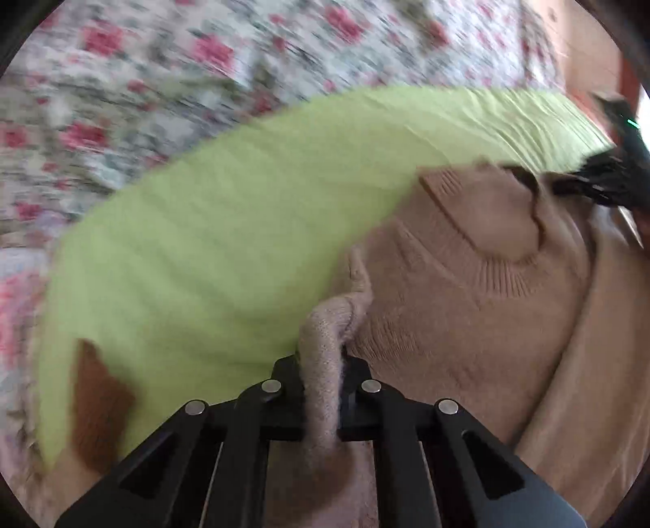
z offset pixel 417,163 from pixel 266,356 (cm): 4.8
camera proximity pixel 250,146 vs pixel 269,409: pixel 269,409
Distance (pixel 308,398, pixel 250,146) (cm): 19.6
